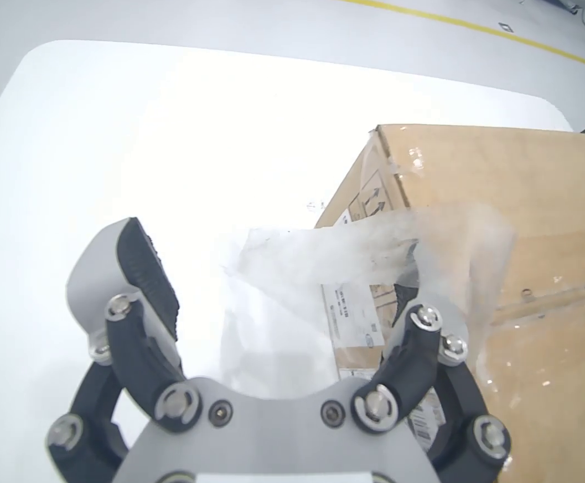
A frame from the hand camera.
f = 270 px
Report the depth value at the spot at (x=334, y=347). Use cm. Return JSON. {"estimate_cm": 26.2}
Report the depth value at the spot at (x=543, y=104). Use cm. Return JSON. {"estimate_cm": 52.2}
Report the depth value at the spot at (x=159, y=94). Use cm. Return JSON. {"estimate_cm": 33.7}
